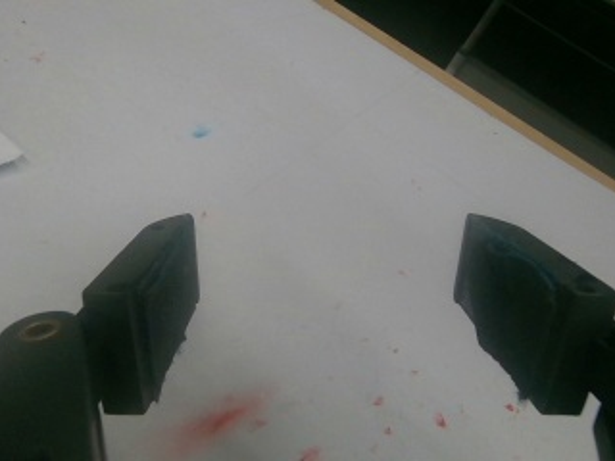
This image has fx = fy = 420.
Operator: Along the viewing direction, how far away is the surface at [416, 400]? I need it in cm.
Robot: 16.9 cm
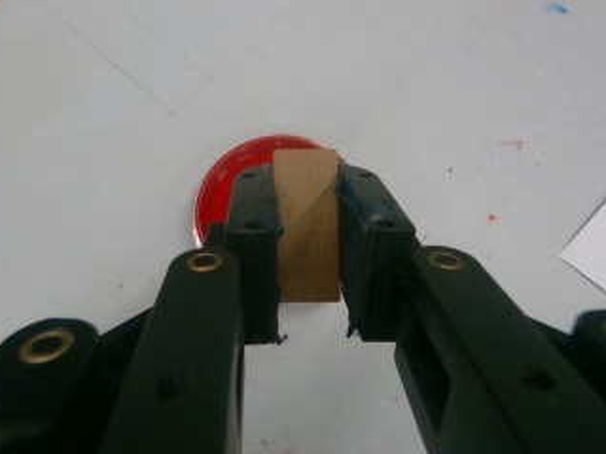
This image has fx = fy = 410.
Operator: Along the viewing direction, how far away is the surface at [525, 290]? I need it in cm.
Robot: 18.7 cm
